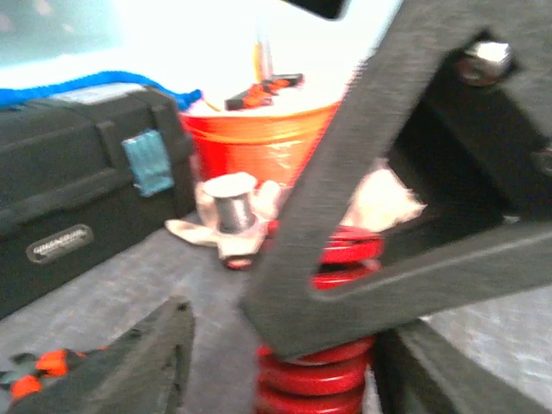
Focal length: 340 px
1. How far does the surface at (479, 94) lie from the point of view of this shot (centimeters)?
6.4 cm
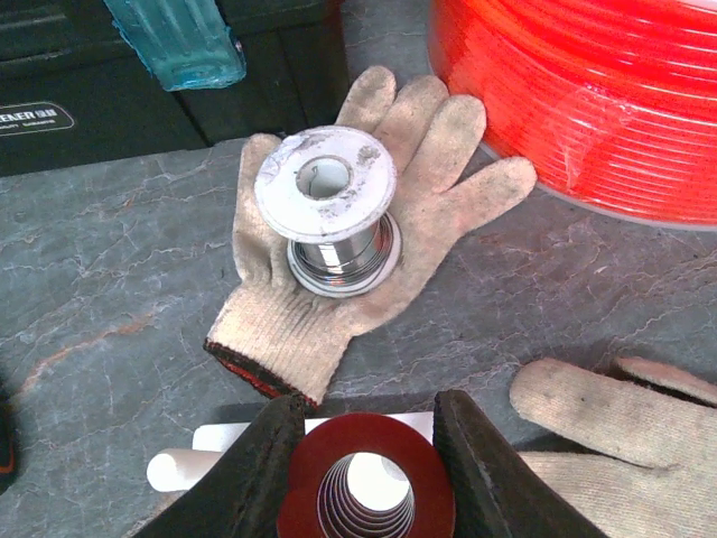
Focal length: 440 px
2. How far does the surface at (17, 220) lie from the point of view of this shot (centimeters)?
29.2 cm
